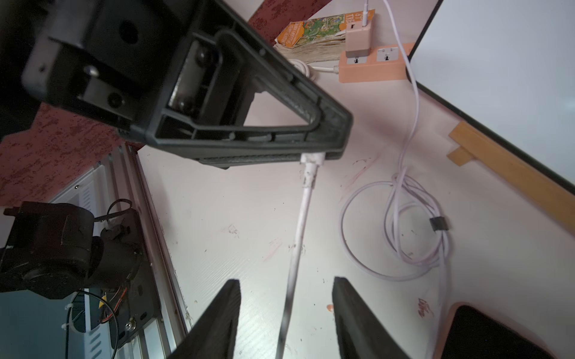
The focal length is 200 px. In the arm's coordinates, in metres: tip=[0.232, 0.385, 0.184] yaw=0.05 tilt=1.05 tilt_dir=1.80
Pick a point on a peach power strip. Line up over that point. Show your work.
Peach power strip: pixel (380, 66)
Where the gripper would land: (328, 304)
Error right in the picture ≈ 0.129 m
Error up in the picture ≈ 0.333 m
Picture right, in the arm's axes = (cos(yaw), sin(yaw)) = (cos(0.05), sin(0.05)) = (0.999, 0.050)
Picture up, in the arm's axes = (-sin(yaw), cos(yaw)) = (-0.050, 0.999)
Move = error right × picture right + error up × picture up = 0.129 × (0.999, 0.050) + 0.333 × (-0.050, 0.999) = (0.112, 0.339) m
New position = tip + move = (0.232, 0.385) + (0.112, 0.339) = (0.344, 0.724) m
Length of the move = √(0.112² + 0.339²) = 0.357 m
Lined up before the move (within 0.02 m)? 0.357 ≥ 0.02, so no
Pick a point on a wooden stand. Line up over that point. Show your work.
Wooden stand: pixel (514, 170)
Where the gripper would land: (328, 304)
Error right in the picture ≈ 0.196 m
Error up in the picture ≈ 0.104 m
Picture right, in the arm's axes = (cos(yaw), sin(yaw)) = (cos(0.05), sin(0.05)) = (0.999, 0.050)
Picture up, in the arm's axes = (-sin(yaw), cos(yaw)) = (-0.050, 0.999)
Move = error right × picture right + error up × picture up = 0.196 × (0.999, 0.050) + 0.104 × (-0.050, 0.999) = (0.191, 0.114) m
New position = tip + move = (0.232, 0.385) + (0.191, 0.114) = (0.423, 0.499) m
Length of the move = √(0.191² + 0.114²) = 0.222 m
Lined up before the move (within 0.02 m)? 0.222 ≥ 0.02, so no
